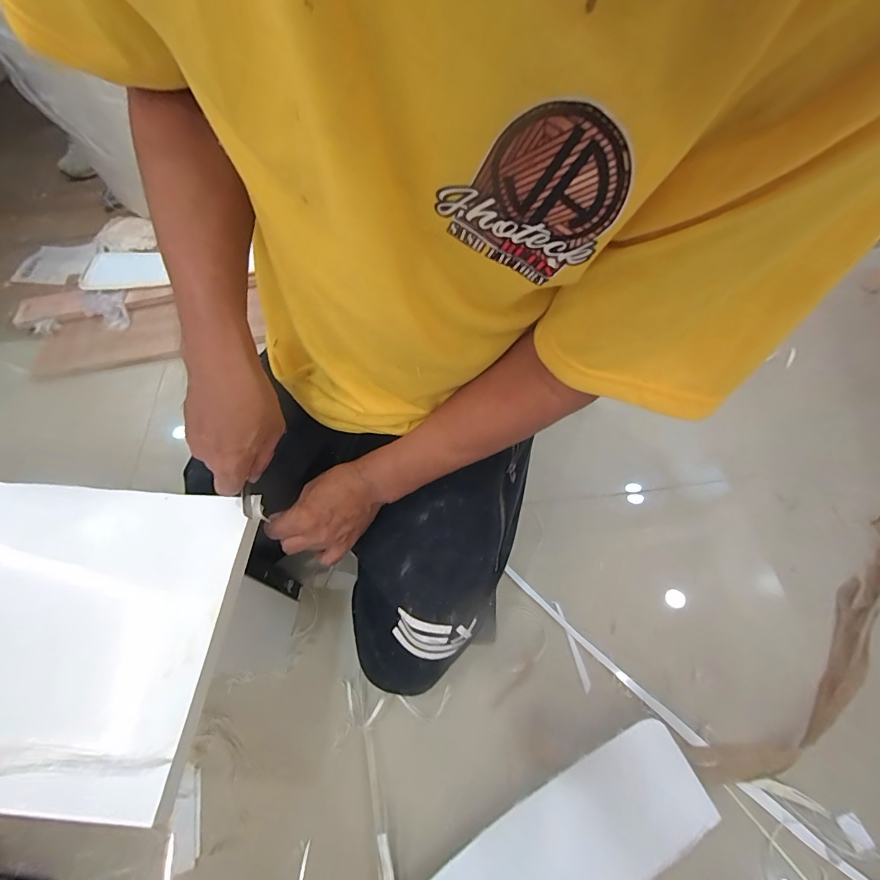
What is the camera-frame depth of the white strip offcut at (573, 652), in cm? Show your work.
Opposite edges: (556, 601), (589, 691)
Physical span parallel to the image plane ≈ 13.7 cm
Apparent span = √((589 − 556)² + (691 − 601)²) = 96 px
Focal length ≈ 400 px
Depth = focal length × physical span ÷ apparent span = 400 × 13.7 ÷ 96 = 57.1 cm
